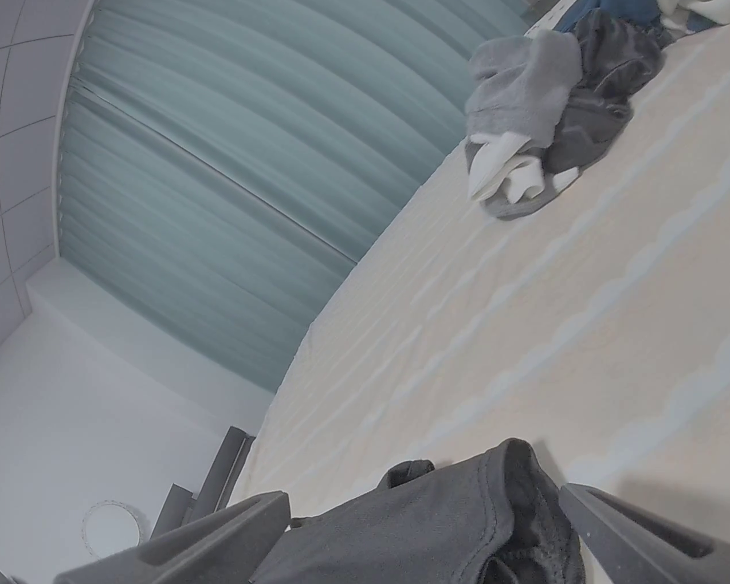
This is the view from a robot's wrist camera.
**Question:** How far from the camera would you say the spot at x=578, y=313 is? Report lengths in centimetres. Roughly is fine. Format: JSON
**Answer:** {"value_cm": 14}

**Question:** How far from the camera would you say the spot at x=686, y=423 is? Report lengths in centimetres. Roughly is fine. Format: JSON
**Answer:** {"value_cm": 6}

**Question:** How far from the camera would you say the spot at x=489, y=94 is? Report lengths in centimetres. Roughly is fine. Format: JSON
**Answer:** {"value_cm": 24}

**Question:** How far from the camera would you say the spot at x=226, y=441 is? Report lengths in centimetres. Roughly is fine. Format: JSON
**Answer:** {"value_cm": 217}

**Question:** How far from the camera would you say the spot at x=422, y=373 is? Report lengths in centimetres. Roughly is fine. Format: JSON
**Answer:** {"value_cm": 26}

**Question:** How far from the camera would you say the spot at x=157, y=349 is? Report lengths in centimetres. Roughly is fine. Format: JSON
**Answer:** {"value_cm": 232}

